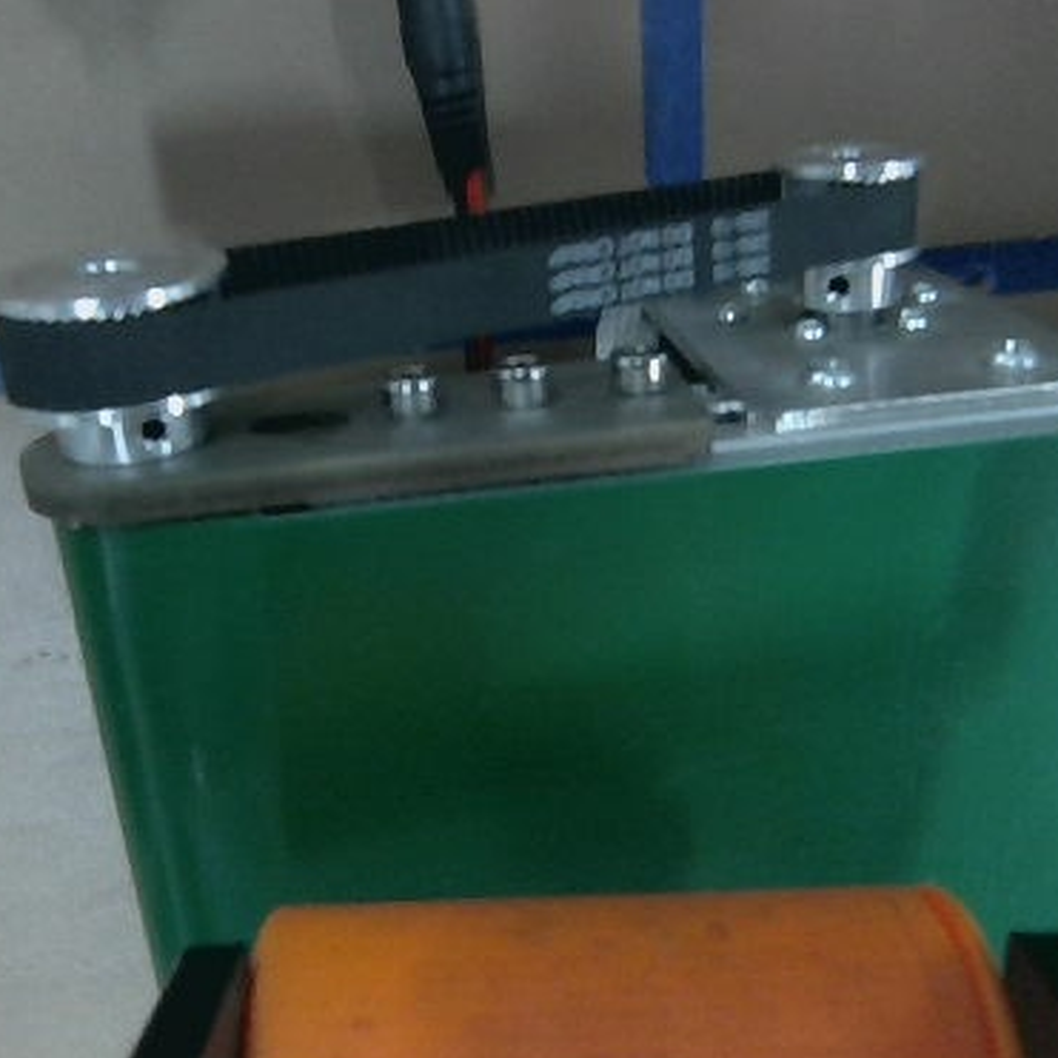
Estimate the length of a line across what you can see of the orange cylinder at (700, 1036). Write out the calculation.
Physical size ≈ 7.5 cm
Edges: (249, 1036), (1013, 1036)
Size in pixels = 1013 - 249 = 764 px
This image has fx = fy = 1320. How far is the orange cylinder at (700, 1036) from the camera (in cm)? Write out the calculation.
Distance = focal length * physical size / size in pixels = 1320 * 7.5 / 764 = 13.0 cm
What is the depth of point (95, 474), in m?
0.152
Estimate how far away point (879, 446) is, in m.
0.165
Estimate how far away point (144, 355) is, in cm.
14.6
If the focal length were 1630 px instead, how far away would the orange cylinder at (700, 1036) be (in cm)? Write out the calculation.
Distance = focal length * physical size / size in pixels = 1630 * 7.5 / 764 = 16.0 cm
